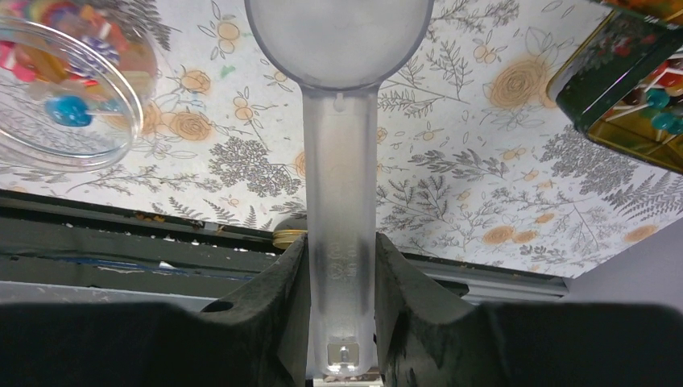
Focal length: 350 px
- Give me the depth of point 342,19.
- 0.093 metres
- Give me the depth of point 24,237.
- 0.335 metres
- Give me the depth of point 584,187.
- 0.380 metres
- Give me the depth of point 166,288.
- 0.432 metres
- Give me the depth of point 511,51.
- 0.247 metres
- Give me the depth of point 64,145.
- 0.262 metres
